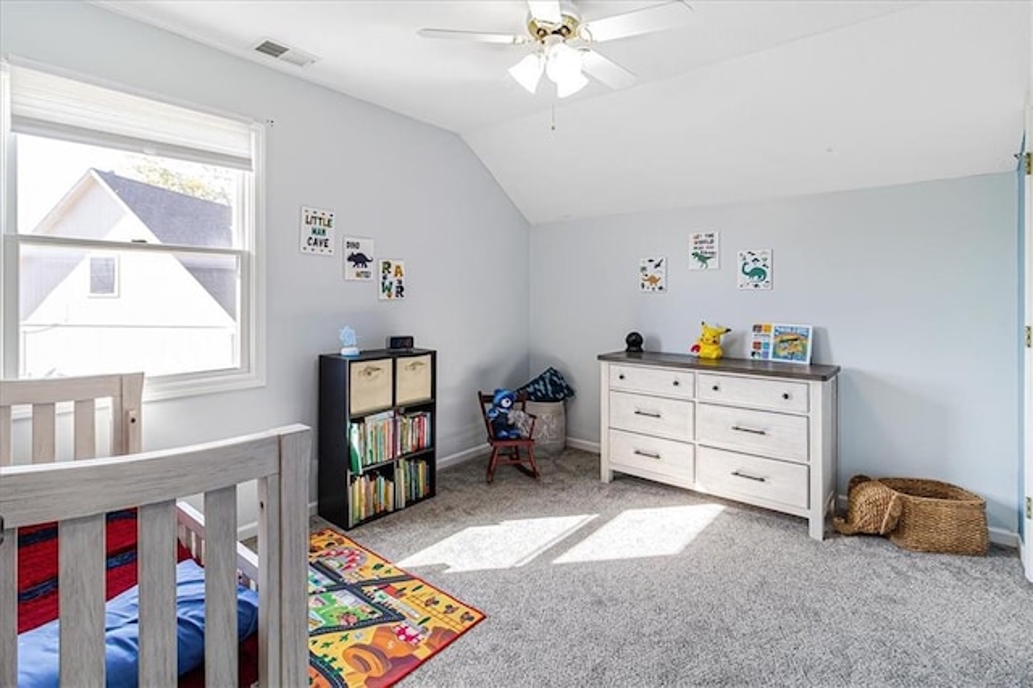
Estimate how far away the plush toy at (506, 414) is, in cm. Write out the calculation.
Endpoints: (507, 389), (507, 439)
Physical span ≈ 35.6 cm
Span in the image = 439 − 389 = 50 px
Focal length ≈ 530 px
Distance = focal length × physical span ÷ span in the image = 530 × 35.6 ÷ 50 = 377.4 cm
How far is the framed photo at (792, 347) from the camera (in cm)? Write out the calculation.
Endpoints: (772, 344), (812, 344)
Physical span ≈ 25.5 cm
Span in the image = 812 − 772 = 40 px
Distance = focal length × physical span ÷ span in the image = 530 × 25.5 ÷ 40 = 337.9 cm
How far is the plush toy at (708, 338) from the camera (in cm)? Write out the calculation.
Endpoints: (715, 325), (704, 359)
Physical span ≈ 23.8 cm
Span in the image = √((715 − 704)² + (359 − 325)²) = 36 px
Distance = focal length × physical span ÷ span in the image = 530 × 23.8 ÷ 36 = 350.4 cm
